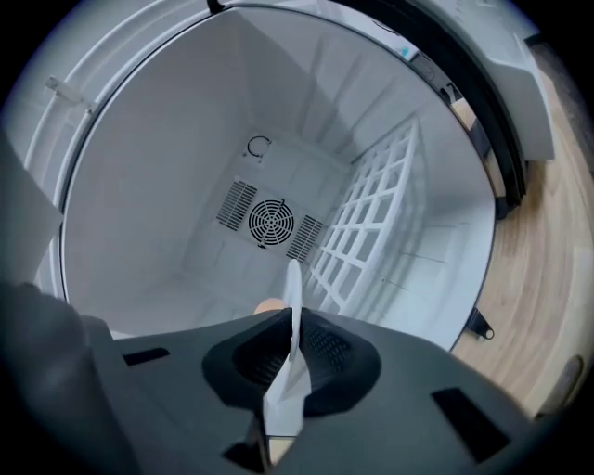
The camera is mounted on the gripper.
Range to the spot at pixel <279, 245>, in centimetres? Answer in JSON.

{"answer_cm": 25.5}

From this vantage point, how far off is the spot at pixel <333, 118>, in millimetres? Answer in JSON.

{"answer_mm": 160}

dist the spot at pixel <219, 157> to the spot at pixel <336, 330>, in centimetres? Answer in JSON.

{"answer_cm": 28.0}

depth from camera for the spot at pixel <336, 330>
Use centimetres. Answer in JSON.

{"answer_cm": 6.8}

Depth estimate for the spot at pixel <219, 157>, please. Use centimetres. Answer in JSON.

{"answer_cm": 20.2}

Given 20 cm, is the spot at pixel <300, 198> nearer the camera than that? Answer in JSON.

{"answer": false}

